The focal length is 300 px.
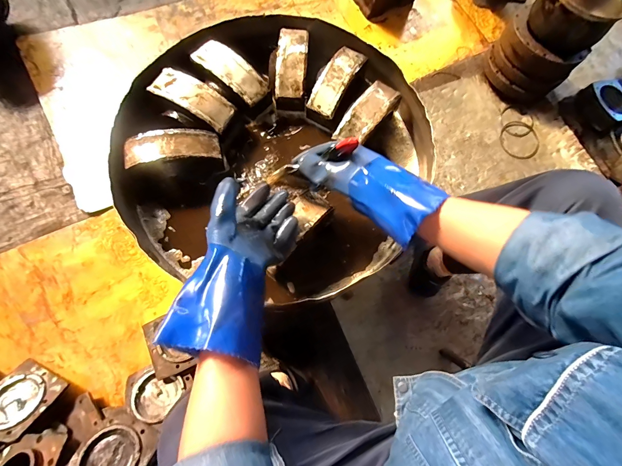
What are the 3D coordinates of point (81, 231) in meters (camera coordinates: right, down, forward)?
(-0.631, -0.004, 0.824)

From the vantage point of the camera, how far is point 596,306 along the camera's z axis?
0.736 ft

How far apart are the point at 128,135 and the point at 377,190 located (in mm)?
435

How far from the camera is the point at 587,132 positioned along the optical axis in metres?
0.884

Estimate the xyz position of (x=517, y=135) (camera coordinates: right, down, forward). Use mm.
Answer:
(623, -293, 899)

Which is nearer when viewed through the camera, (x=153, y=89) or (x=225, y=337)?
(x=225, y=337)

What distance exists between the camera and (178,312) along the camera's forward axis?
0.301m

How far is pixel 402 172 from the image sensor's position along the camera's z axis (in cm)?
38.4

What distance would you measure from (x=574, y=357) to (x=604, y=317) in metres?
0.040

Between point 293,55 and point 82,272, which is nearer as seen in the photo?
point 293,55

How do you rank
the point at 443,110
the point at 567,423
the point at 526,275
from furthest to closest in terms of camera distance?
the point at 443,110, the point at 526,275, the point at 567,423

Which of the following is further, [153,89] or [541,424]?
[153,89]

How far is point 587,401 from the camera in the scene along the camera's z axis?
0.190 m

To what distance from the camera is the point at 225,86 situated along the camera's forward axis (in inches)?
21.97

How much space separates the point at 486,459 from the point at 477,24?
124.4 cm

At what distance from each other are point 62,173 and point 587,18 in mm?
1425

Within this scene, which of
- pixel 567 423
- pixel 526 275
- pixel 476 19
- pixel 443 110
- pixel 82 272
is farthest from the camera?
pixel 476 19

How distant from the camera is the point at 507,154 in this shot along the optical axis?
89.4 centimetres

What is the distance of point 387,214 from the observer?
37.3 cm

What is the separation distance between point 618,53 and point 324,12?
943mm

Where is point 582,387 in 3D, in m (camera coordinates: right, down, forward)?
(0.176, 0.101, 0.194)

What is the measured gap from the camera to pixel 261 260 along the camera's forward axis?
0.362 m

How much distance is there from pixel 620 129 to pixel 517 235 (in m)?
0.898
